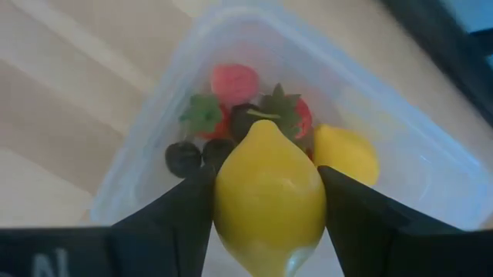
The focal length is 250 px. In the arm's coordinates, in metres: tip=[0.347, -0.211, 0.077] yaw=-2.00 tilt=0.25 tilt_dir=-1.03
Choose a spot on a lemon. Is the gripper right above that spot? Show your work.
Lemon: at (269, 195)
Spot straight below the gripper: (270, 180)
Gap right in the image ≈ -0.006 m
Gap up in the image ≈ 0.004 m
Image right, in the arm's axes = (cos(yaw), sin(yaw)) = (cos(-2.00), sin(-2.00)) = (-0.416, -0.909)
Image up, in the arm's axes = (-sin(yaw), cos(yaw)) = (0.909, -0.416)
Move = gap right × image right + gap up × image up = -0.006 × (-0.416, -0.909) + 0.004 × (0.909, -0.416) = (0.006, 0.004) m
Goal = tip + move = (0.347, -0.211) + (0.006, 0.004) = (0.353, -0.207) m
Distance to move = √(0.006² + 0.004²) = 0.007 m
Lined up (within 0.02 m)? 0.007 < 0.02, so yes
